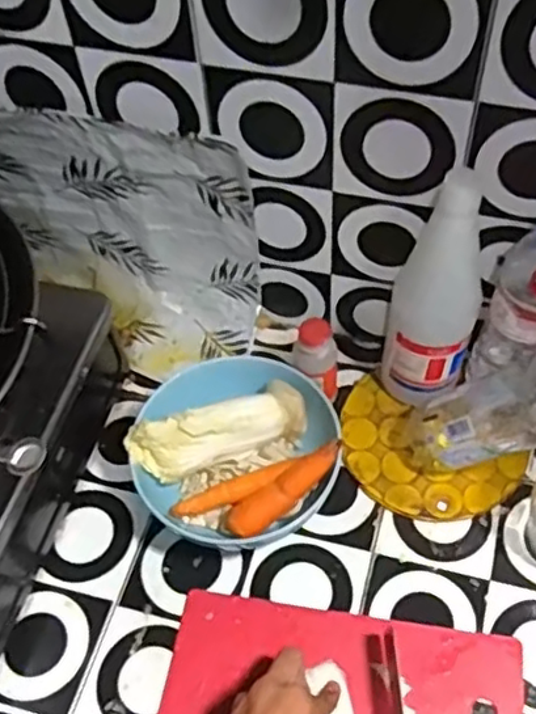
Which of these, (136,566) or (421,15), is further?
(136,566)

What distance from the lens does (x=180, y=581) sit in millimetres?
624

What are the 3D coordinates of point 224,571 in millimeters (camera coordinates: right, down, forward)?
(-37, 183, 631)

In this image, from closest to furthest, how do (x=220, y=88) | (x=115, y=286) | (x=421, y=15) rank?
1. (x=421, y=15)
2. (x=220, y=88)
3. (x=115, y=286)

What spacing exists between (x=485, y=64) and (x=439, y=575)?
38.9 cm

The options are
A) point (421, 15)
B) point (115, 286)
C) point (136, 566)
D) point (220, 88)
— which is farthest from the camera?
point (115, 286)

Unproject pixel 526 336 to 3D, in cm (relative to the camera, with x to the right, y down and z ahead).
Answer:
(20.1, -1.6, 58.0)

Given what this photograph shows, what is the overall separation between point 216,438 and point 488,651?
0.276 meters

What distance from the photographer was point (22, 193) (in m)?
0.701

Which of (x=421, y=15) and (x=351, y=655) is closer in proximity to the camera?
(x=421, y=15)

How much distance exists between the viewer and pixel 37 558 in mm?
602

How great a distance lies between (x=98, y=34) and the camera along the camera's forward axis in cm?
55.7

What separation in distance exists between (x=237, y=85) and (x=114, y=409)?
314mm

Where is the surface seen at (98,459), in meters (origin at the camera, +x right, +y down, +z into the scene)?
(-0.156, 0.095, 0.696)

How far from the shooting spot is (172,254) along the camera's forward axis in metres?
0.728

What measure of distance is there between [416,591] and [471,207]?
1.012 ft

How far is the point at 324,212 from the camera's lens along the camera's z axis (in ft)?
2.079

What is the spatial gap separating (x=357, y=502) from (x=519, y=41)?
0.378 m

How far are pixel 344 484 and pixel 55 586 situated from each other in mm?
261

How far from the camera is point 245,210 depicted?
64.7 cm

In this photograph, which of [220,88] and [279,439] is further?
[279,439]

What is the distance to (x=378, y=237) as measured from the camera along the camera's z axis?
63.6 cm

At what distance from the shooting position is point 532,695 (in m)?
0.554
